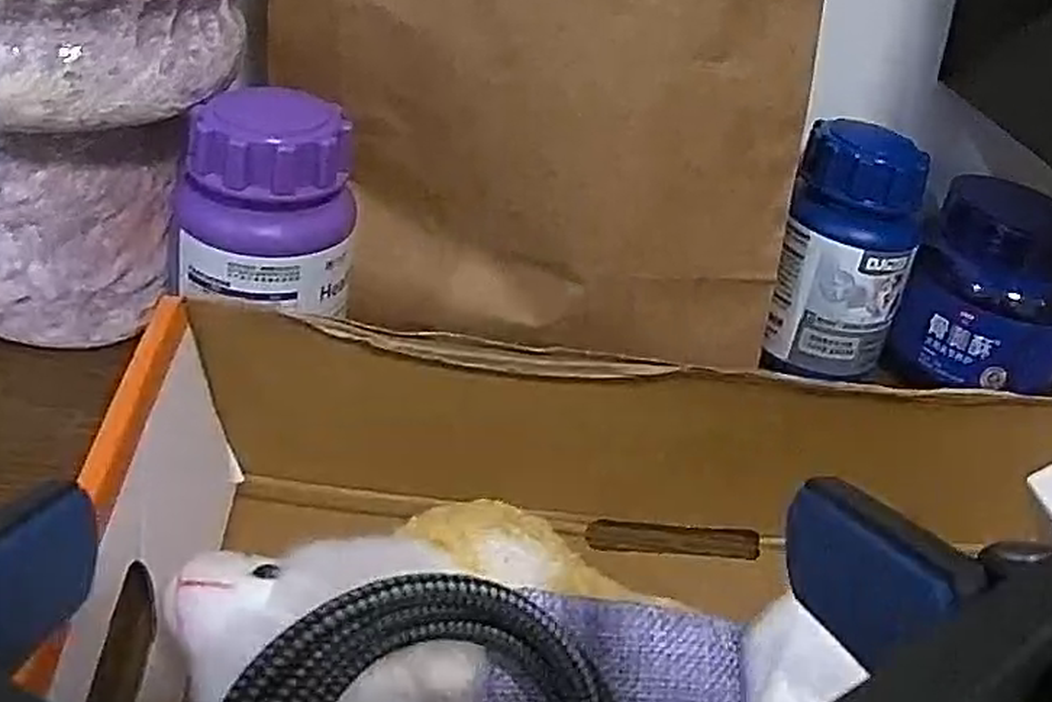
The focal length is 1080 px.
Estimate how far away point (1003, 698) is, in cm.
7.1
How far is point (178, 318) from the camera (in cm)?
28.9
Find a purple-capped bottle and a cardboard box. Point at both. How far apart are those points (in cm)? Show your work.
Purple-capped bottle: pixel (270, 160), depth ~ 33.0 cm
Cardboard box: pixel (252, 428), depth ~ 31.3 cm
Offset across the image ~ 8.0 cm
Depth offset = 33.0 - 31.3 = 1.7 cm
Total distance = sqrt(offset across the image**2 + depth offset**2) = sqrt(8.0**2 + 1.7**2) = 8.2 cm
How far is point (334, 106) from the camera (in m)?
0.355
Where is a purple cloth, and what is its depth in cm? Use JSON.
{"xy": [671, 663], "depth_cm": 20.6}
